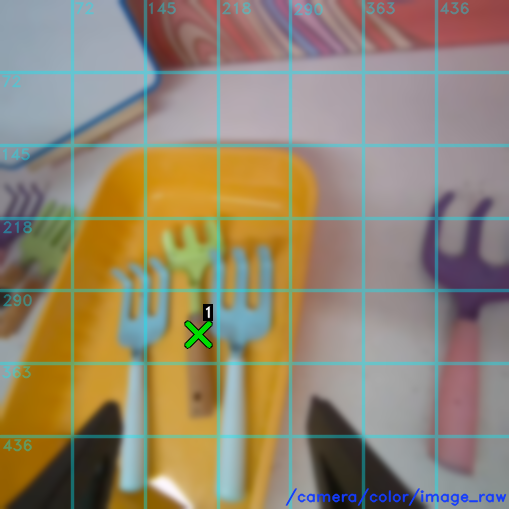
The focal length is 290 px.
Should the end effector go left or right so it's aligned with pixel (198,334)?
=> left
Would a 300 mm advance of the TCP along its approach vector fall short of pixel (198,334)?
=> No
